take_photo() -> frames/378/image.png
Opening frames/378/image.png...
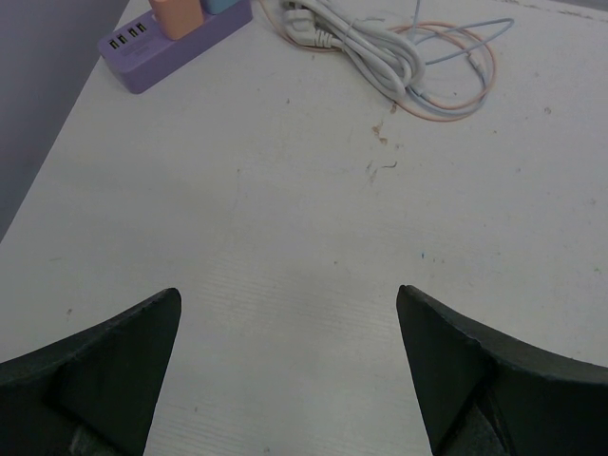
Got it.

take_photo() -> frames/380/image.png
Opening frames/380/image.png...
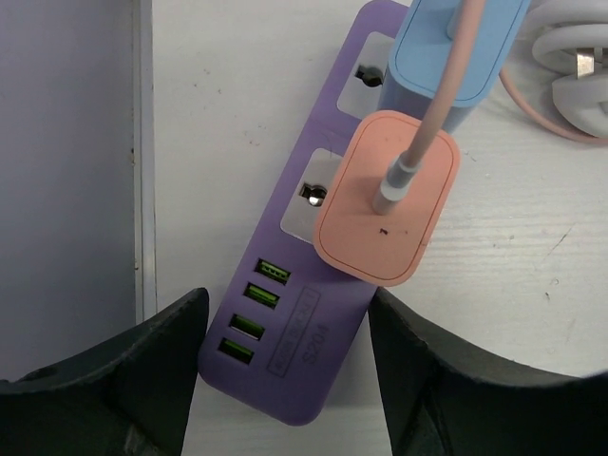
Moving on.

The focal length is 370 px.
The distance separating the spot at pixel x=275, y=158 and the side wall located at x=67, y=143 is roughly 3.6 inches.
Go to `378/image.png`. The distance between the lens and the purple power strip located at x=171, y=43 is 13.9 inches.
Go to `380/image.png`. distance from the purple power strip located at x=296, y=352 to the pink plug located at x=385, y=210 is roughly 2.4 inches
